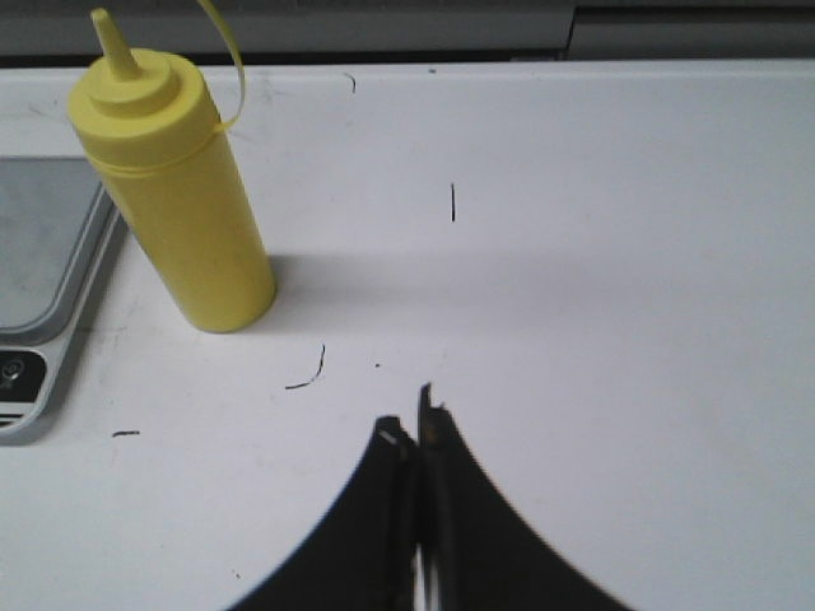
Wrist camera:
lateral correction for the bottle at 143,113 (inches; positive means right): -5
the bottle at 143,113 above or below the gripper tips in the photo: above
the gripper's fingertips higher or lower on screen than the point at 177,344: lower
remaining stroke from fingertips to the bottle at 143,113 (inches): 7
